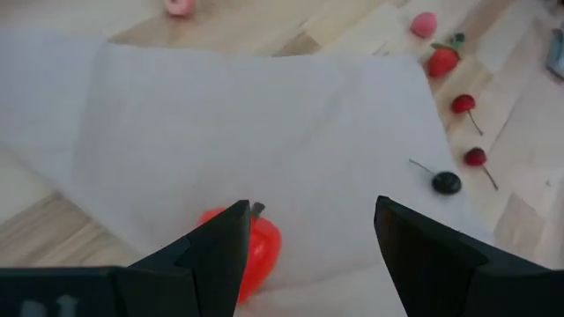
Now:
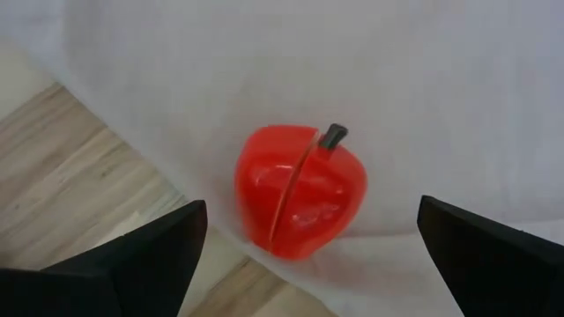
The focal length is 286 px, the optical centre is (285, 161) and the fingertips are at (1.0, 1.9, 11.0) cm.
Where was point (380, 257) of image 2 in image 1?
[299, 304]
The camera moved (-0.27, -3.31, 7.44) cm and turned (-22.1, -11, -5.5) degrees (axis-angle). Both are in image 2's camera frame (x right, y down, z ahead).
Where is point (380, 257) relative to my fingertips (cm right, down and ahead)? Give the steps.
Same point in image 1: (299, 304)
Lens distortion: small
Corrected for the turn = (299, 304) rotated by (22.1, 11, 5.5) degrees = (344, 188)
Disparity in y = 188 - 257 = -69 px
Pixels from centre = 188 - 161 = 27 px
Depth = (focal length × move down - pixels from centre × move ahead) / disparity = (286 × (-3.31) - 27 × 7.44) / (-69) = (-946.66 - 200.88) / (-69) = -1147.54 / (-69) = 16.6 cm
Right of the camera = (x - centre x) × depth / focal length = (380 - 285) × 16.6 / 286 = 5.5 cm
Down from the camera = (y - centre y) × depth / focal length = (257 - 161) × 16.6 / 286 = 5.6 cm
From the fingertips = (right, down, depth) - fingertips = (5.5, 5.6, 16.6) - (1.0, 1.9, 11.0) = (4.5, 3.7, 5.6) cm
Is that point where the fingertips would close? no
